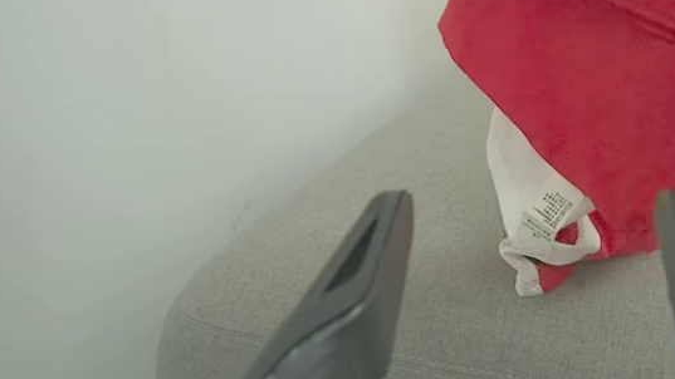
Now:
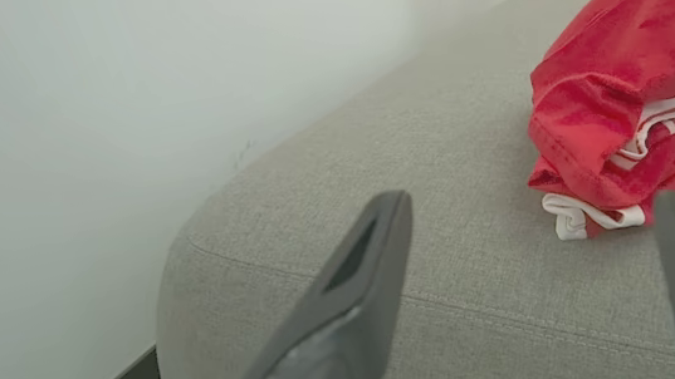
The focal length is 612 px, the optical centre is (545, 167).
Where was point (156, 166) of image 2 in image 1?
[157, 232]
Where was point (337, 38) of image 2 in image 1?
[328, 96]
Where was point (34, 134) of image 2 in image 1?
[40, 212]
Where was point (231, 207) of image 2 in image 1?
[220, 277]
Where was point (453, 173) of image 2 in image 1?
[423, 235]
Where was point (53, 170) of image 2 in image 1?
[59, 243]
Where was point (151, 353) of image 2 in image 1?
out of view
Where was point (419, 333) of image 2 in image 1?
out of view
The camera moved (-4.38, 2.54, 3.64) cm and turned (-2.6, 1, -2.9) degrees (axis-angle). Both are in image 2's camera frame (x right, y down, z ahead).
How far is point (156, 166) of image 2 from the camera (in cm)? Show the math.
Same point in image 1: (157, 232)
Lens distortion: too large to triangulate
Depth ≈ 75.3 cm
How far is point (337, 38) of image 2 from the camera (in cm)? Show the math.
Same point in image 1: (328, 96)
Lens distortion: small
Without the rotation = (328, 96) rotated by (2.6, -1, 2.9) degrees = (319, 56)
Parallax in x = 319 - 337 = -18 px
Pixels from centre = 319 - 545 = -226 px
Depth = (focal length · move right - pixels from centre · move ahead) / parallax = (612 · (-4.38) - (-226) · 3.64) / (-18) = (-2680.56 - (-822.64)) / (-18) = -1857.92 / (-18) = 103.2 cm
